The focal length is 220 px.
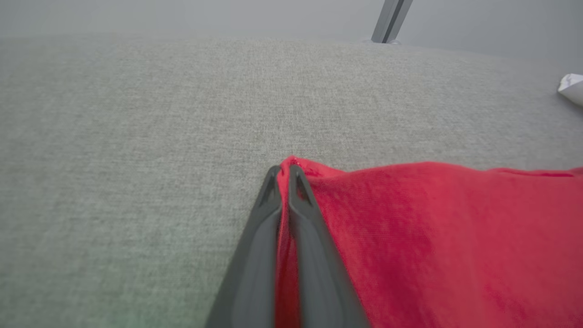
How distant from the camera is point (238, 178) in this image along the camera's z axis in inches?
3.99

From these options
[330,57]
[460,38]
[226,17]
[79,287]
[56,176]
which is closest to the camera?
[79,287]

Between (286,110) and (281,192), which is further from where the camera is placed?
(286,110)

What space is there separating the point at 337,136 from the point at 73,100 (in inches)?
6.30

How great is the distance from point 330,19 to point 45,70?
0.465 meters

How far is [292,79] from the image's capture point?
159mm

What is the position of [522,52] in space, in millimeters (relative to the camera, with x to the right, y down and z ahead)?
(579, -262, 521)

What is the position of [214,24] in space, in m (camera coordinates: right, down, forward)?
(-0.160, -0.281, 0.465)

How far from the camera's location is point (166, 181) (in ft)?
0.322

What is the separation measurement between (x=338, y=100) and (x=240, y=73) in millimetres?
73

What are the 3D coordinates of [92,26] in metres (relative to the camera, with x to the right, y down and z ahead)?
(-0.431, -0.286, 0.462)

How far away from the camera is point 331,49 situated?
0.199 m

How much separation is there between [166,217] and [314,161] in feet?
0.225

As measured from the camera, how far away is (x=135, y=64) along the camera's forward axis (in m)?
0.160

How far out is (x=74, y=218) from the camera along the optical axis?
85 mm

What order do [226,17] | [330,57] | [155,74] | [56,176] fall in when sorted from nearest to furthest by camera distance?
[56,176], [155,74], [330,57], [226,17]

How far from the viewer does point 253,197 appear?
0.096 meters

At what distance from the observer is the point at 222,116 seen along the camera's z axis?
12.8 cm

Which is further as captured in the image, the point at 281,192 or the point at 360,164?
the point at 360,164

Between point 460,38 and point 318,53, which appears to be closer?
point 318,53

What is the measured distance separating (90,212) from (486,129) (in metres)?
0.212

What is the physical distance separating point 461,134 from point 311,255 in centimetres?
12.4

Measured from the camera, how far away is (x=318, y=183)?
0.323 feet
